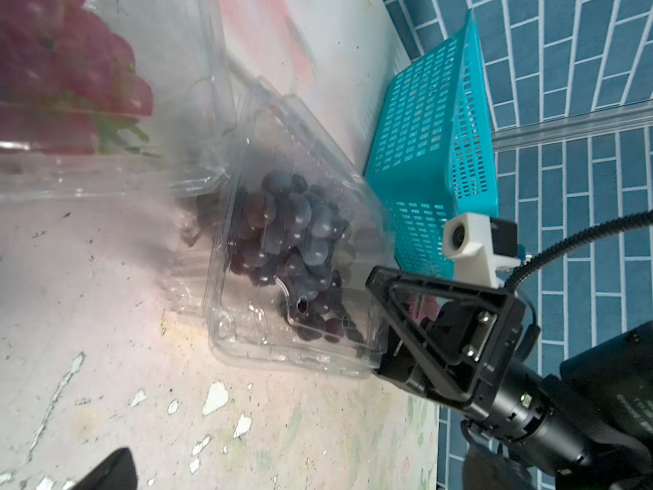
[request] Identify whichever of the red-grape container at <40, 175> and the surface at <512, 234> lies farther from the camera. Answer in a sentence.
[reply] In terms of distance to the camera, between the red-grape container at <40, 175> and the surface at <512, 234> the larger belongs to the surface at <512, 234>.
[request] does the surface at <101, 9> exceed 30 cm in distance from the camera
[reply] no
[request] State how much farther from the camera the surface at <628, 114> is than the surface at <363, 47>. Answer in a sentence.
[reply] Relative to the surface at <363, 47>, the surface at <628, 114> is further back by 27.9 cm.
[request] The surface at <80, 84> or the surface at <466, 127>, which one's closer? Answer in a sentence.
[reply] Of the surface at <466, 127> and the surface at <80, 84>, nearest the camera position is the surface at <80, 84>.
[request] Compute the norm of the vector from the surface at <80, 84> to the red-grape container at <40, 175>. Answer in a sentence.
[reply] Going straight from the surface at <80, 84> to the red-grape container at <40, 175> covers 4.4 cm.
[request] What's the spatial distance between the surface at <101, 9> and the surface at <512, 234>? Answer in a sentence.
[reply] Measured in 3D, the distance from the surface at <101, 9> to the surface at <512, 234> is 28.2 cm.
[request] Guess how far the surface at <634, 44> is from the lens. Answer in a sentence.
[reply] From the lens, the surface at <634, 44> is about 56.0 cm away.
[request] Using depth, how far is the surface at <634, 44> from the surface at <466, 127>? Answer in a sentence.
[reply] In the real scene, the surface at <634, 44> and the surface at <466, 127> are separated by 28.2 cm, point to point.
